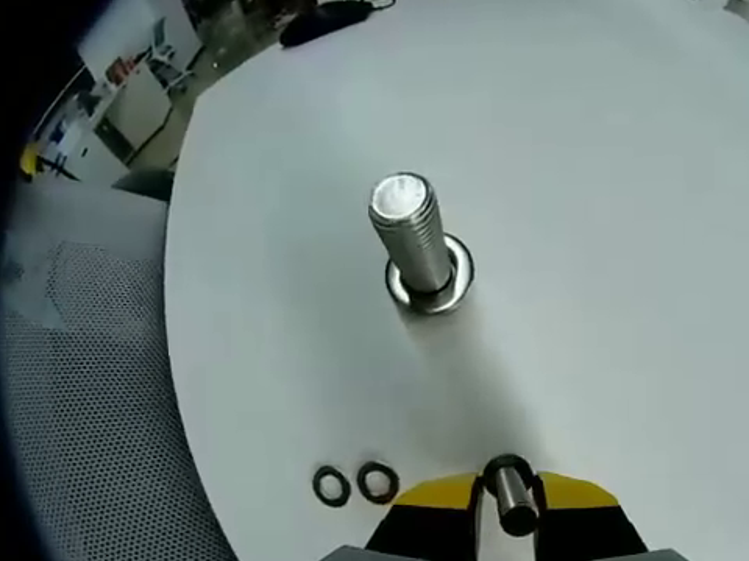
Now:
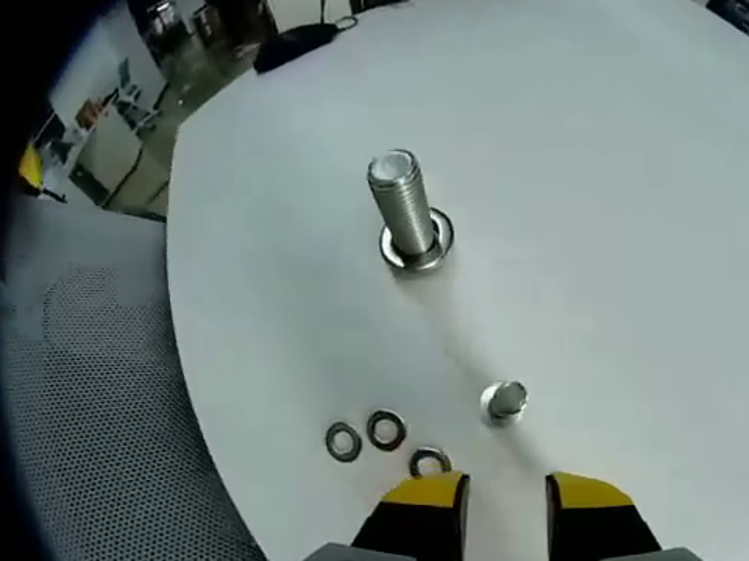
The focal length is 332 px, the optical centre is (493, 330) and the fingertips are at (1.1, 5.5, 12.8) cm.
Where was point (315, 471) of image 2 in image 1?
[303, 509]
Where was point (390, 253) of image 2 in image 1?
[398, 288]
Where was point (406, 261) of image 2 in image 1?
[416, 299]
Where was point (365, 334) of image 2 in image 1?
[365, 375]
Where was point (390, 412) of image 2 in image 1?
[384, 464]
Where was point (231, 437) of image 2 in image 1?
[219, 457]
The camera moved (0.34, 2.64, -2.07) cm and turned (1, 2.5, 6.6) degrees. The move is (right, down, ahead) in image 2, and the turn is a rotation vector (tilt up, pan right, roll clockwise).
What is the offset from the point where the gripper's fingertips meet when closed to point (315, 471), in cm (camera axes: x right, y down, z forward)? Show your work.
Match in image 1: (303, 509)
Lens distortion: too large to triangulate
Estimated depth ≈ 13.5 cm
Right of the camera ≈ -8.7 cm
Down from the camera ≈ 6.9 cm
From the fingertips = (right, down, depth) − fingertips = (-8.7, 6.9, 13.5) − (1.1, 5.5, 12.8) = (-9.8, 1.4, 0.7) cm
Between the fingers? no
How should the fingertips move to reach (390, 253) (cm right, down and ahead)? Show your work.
Match in image 1: (398, 288)
Lens distortion: too large to triangulate
Estimated depth ≈ 14.8 cm
Right of the camera ≈ -4.8 cm
Down from the camera ≈ -3.7 cm
From the fingertips = (right, down, depth) − fingertips = (-4.8, -3.7, 14.8) − (1.1, 5.5, 12.8) = (-5.9, -9.2, 2.0) cm
Between the fingers? no
